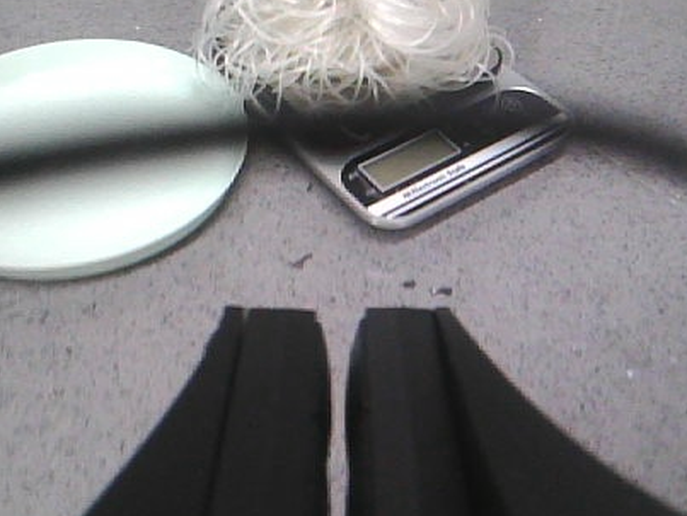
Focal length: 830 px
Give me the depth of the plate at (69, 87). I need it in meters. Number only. 0.503
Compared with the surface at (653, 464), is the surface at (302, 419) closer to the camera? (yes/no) yes
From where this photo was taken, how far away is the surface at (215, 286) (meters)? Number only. 0.401
